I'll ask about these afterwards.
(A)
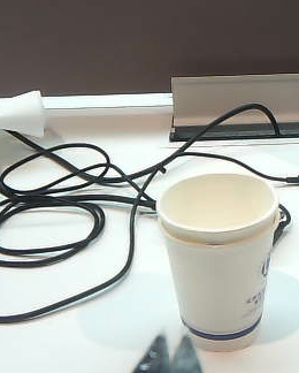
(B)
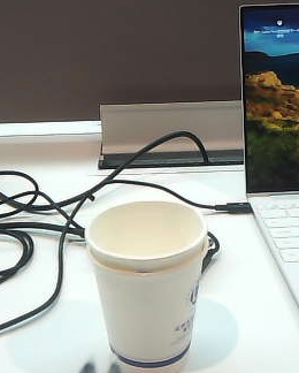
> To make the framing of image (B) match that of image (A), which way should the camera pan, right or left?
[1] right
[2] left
2
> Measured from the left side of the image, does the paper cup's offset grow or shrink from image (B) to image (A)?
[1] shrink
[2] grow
2
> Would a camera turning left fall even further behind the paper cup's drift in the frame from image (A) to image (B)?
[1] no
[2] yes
1
